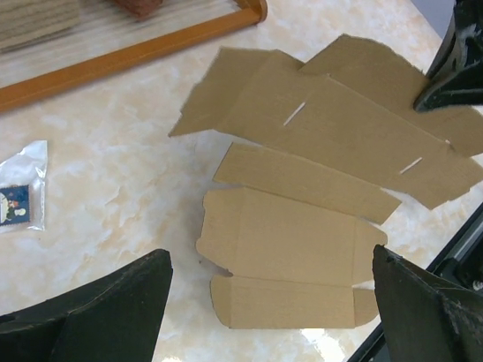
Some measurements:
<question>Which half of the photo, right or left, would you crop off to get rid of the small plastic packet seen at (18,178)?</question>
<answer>left</answer>
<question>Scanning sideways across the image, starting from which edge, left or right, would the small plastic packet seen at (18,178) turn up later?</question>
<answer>right</answer>
